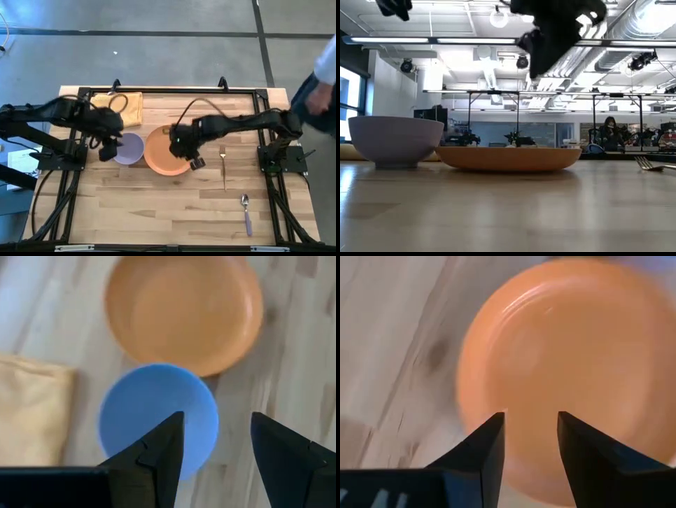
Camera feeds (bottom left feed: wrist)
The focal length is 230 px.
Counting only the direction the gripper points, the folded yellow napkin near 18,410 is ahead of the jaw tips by 18.7 centimeters.
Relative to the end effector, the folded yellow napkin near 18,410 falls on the left.
